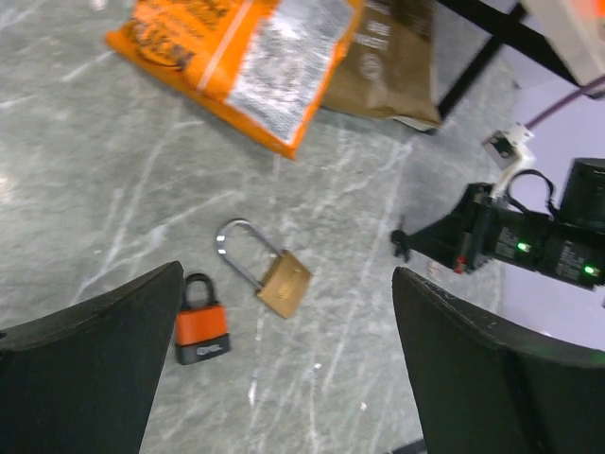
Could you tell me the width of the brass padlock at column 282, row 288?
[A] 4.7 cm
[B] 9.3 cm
A
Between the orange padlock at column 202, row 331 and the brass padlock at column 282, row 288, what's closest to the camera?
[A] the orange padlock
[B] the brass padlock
A
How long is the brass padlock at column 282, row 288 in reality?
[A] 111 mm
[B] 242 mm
A
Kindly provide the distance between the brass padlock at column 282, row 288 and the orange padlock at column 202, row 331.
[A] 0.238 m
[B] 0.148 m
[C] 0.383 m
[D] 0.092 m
D
